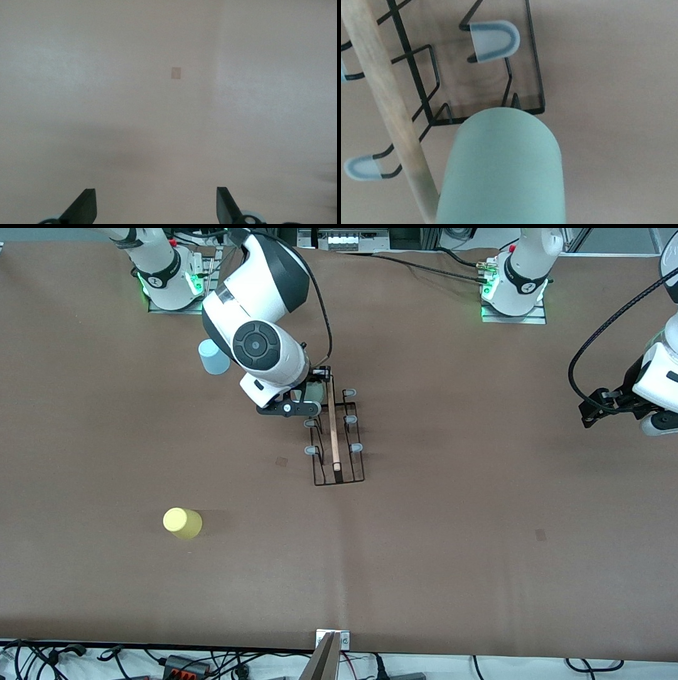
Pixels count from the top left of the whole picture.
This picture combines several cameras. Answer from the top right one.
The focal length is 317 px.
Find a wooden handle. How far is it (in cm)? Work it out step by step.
Location: (375, 71)
Endpoints: (366, 81), (392, 70)
Apparent size = sqrt((392 - 366)^2 + (81 - 70)^2) = 28 px
Actual size ≈ 1.5 cm
Depth = focal length * actual size / apparent size = 317 * 1.5 / 28 = 17.0 cm
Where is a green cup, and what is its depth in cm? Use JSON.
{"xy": [499, 210], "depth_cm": 12.8}
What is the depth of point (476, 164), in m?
0.153
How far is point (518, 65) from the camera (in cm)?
32.4
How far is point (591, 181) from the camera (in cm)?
38.7
